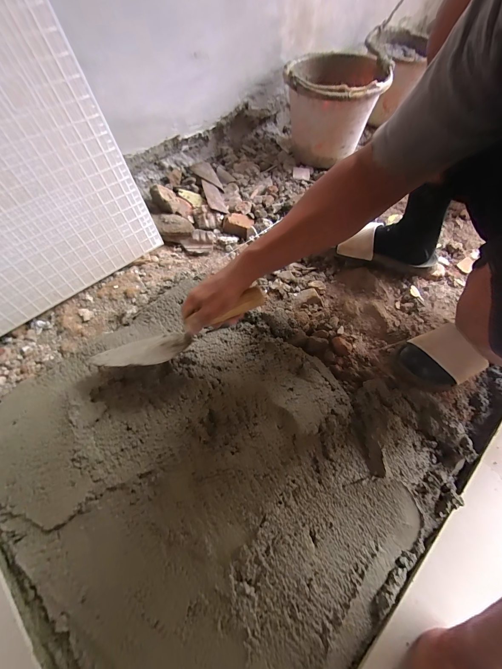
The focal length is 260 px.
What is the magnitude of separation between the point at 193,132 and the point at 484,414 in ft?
3.046

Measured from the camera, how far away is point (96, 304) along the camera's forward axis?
0.563m

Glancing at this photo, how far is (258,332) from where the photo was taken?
517 millimetres

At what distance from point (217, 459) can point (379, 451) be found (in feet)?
0.842

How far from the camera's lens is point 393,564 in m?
0.362

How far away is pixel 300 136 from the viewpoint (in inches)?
29.34

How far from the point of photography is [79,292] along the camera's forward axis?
571 mm

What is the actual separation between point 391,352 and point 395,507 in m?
0.275

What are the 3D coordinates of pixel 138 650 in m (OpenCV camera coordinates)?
(-0.136, 0.381, 0.314)

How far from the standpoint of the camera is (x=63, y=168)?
1.480ft

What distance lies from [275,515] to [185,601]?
14.8cm

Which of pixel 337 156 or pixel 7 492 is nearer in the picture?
pixel 7 492

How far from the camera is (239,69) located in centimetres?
66.7

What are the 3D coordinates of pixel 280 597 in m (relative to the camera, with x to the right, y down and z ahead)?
(0.038, 0.341, 0.338)

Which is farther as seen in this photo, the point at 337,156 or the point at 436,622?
the point at 337,156

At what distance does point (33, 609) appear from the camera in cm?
33.0

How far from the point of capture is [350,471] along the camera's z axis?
0.406 m

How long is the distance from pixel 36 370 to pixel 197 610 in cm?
47.3

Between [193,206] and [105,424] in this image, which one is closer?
[105,424]

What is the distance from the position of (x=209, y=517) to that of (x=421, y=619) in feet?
1.033

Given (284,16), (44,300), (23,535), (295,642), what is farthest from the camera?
(284,16)

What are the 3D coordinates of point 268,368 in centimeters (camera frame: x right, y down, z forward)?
(3.2, 6.1, 46.7)

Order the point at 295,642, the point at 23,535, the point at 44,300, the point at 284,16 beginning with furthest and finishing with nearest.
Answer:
the point at 284,16, the point at 44,300, the point at 23,535, the point at 295,642
